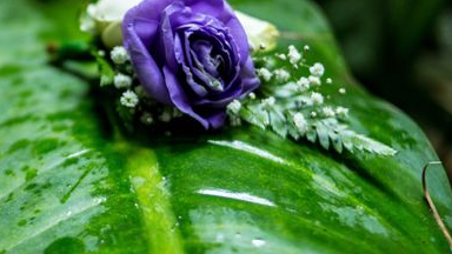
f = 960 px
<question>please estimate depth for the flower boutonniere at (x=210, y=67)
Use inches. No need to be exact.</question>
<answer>approx. 11 inches</answer>
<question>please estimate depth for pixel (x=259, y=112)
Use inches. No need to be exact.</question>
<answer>approx. 12 inches</answer>
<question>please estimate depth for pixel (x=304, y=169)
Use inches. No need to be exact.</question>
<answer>approx. 11 inches</answer>
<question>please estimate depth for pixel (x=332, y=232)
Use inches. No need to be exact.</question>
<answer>approx. 10 inches</answer>
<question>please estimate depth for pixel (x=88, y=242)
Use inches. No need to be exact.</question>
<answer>approx. 10 inches</answer>
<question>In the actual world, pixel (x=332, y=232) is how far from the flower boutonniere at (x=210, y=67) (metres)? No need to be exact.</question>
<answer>approx. 0.06 metres</answer>
